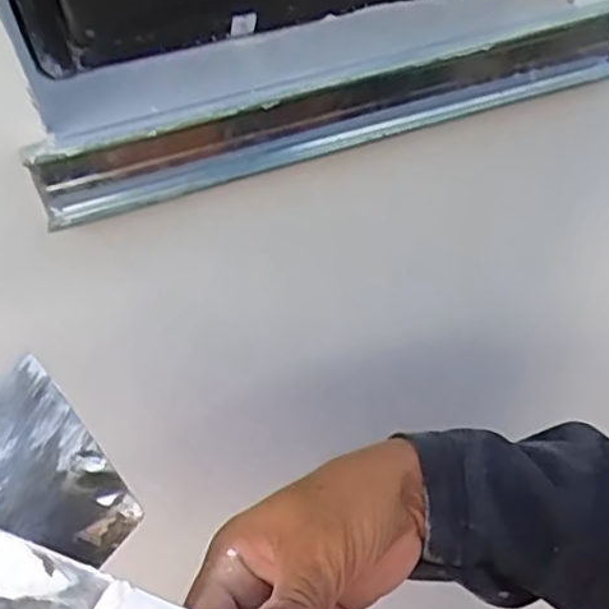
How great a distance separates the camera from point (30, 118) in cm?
41.8

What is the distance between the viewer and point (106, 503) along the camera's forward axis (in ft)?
0.999

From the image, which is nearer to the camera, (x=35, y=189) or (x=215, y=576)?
(x=215, y=576)

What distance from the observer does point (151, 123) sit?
0.424 meters

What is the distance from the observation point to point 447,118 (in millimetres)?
507

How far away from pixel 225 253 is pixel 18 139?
0.146 m

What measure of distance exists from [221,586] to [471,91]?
13.89 inches

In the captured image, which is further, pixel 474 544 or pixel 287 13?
pixel 287 13

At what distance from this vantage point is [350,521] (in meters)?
0.307

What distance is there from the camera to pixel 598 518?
35.7cm

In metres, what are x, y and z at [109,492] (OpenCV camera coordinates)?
(-0.080, 0.077, 0.306)

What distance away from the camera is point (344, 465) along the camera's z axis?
0.329m

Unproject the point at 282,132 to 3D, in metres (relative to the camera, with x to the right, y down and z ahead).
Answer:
(-0.013, -0.107, 0.466)

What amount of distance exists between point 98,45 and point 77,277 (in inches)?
5.82

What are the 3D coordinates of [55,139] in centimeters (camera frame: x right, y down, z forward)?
(-13.6, -9.0, 41.9)

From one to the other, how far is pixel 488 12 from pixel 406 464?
0.336 m

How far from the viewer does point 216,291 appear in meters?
0.526

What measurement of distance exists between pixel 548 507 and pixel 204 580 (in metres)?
0.169

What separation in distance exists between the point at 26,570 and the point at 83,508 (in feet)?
0.110

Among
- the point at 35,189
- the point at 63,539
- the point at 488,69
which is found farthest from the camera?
the point at 488,69

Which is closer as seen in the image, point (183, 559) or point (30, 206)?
point (30, 206)

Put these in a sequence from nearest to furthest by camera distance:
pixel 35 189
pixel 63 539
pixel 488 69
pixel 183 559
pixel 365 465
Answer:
pixel 63 539, pixel 365 465, pixel 35 189, pixel 488 69, pixel 183 559

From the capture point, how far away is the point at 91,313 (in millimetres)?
488
